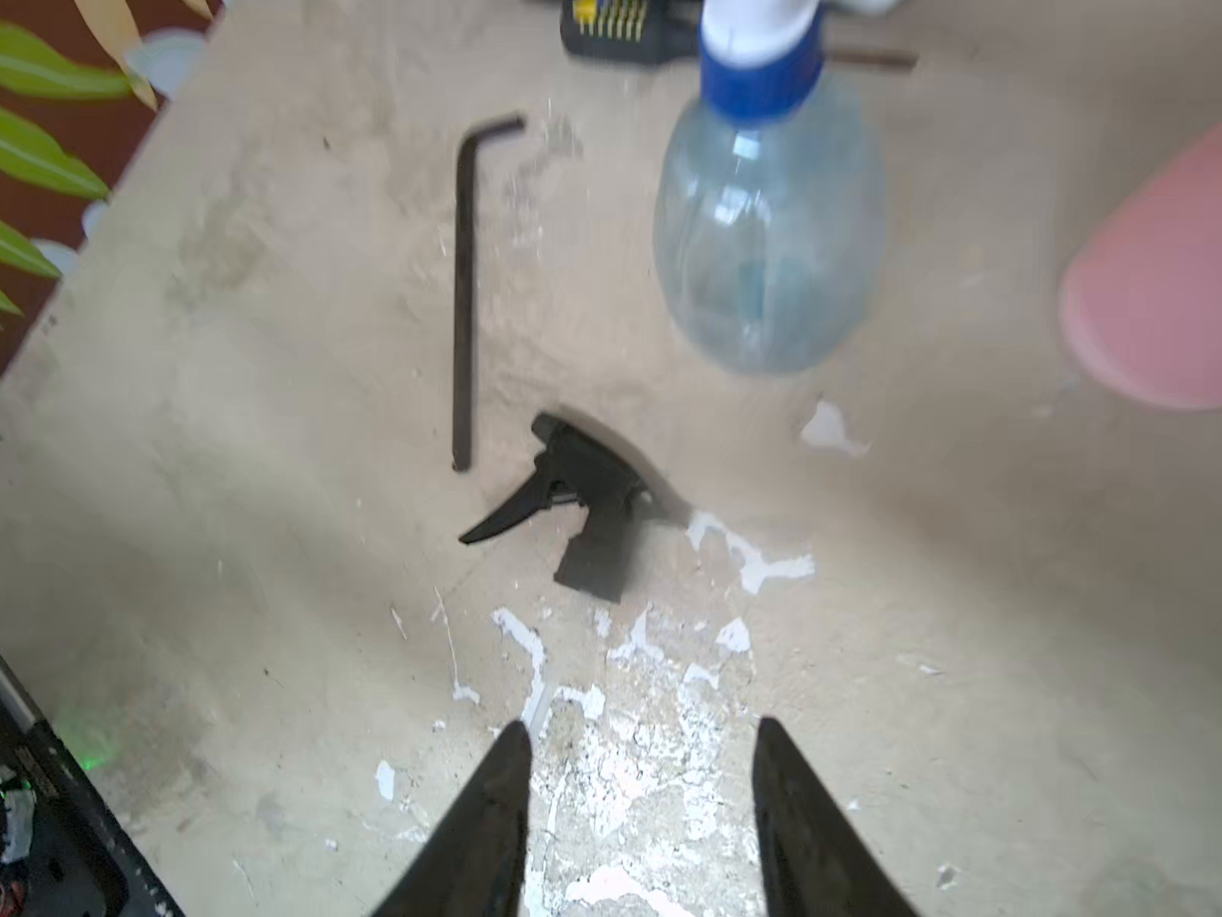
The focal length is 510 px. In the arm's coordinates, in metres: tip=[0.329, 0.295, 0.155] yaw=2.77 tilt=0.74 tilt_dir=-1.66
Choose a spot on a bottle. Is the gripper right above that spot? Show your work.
Bottle: at (773, 253)
Spot straight below the gripper: (721, 657)
Error right in the picture ≈ 0.030 m
Error up in the picture ≈ 0.127 m
Picture right, in the arm's axes = (cos(yaw), sin(yaw)) = (cos(2.77), sin(2.77)) = (-0.932, 0.363)
Picture up, in the arm's axes = (-sin(yaw), cos(yaw)) = (-0.363, -0.932)
Move = error right × picture right + error up × picture up = 0.030 × (-0.932, 0.363) + 0.127 × (-0.363, -0.932) = (-0.074, -0.107) m
Target = tip + move = (0.329, 0.295) + (-0.074, -0.107) = (0.255, 0.188) m
Distance to move = √((-0.074)² + (-0.107)²) = 0.130 m
Lined up (within 0.02 m)? 0.130 ≥ 0.02, so no
